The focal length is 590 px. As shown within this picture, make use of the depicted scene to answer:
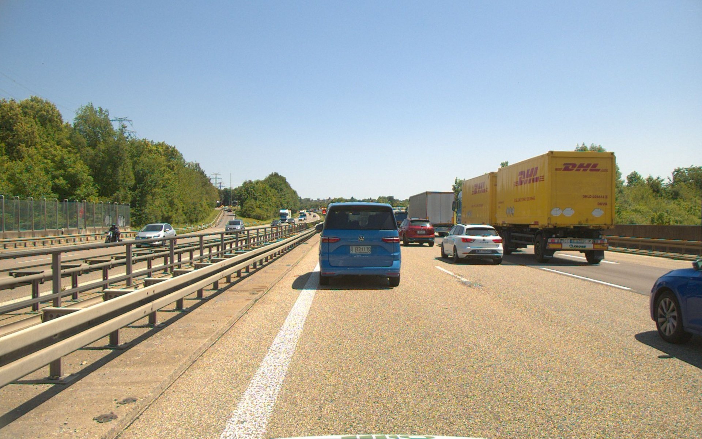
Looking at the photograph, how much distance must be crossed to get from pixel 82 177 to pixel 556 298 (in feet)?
191

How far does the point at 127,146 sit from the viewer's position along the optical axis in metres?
67.7

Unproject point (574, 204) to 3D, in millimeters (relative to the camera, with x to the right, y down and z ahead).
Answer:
(8091, -405, 21934)

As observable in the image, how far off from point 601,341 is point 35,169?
183 ft

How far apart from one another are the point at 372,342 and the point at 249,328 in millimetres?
1970

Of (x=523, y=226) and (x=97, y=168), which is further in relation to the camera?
(x=97, y=168)

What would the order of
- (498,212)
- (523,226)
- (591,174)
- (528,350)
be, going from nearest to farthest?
(528,350)
(591,174)
(523,226)
(498,212)

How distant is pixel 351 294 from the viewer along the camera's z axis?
12.1 m

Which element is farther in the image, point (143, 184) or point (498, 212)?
point (143, 184)

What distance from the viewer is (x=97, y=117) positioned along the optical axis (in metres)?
67.4

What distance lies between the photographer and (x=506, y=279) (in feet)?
50.7

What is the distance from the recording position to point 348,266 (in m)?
12.7

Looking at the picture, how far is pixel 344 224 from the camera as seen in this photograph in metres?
12.9

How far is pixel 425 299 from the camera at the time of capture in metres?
11.2

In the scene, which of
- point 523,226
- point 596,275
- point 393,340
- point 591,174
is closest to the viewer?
point 393,340

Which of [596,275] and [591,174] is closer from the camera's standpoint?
[596,275]

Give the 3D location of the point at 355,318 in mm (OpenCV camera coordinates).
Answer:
(-23, 1495, 9019)

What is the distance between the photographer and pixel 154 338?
703 cm

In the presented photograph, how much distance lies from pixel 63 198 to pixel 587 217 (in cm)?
5396

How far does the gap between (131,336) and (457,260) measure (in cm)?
1637

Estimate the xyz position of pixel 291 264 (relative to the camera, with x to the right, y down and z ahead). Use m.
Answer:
(-2.09, 1.49, 18.89)

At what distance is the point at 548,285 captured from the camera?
1421cm

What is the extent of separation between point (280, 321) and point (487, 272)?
9861 millimetres
